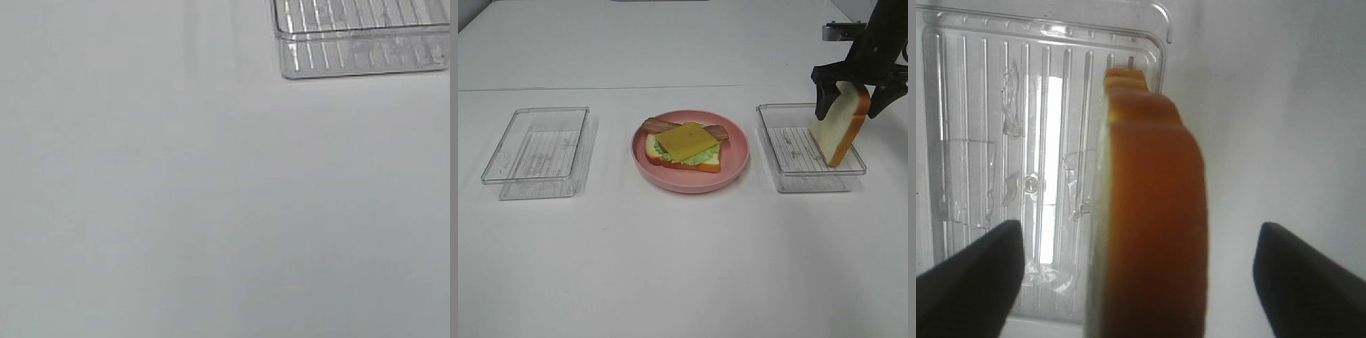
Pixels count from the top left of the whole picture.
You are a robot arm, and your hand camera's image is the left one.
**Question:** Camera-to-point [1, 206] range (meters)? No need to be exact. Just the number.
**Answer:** 0.42

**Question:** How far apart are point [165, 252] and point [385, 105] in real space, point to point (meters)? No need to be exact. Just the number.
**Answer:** 0.18

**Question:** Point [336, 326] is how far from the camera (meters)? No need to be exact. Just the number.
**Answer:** 0.37

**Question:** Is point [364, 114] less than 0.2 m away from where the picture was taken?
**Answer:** Nope.

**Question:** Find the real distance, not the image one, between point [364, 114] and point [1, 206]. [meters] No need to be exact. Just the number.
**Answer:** 0.24

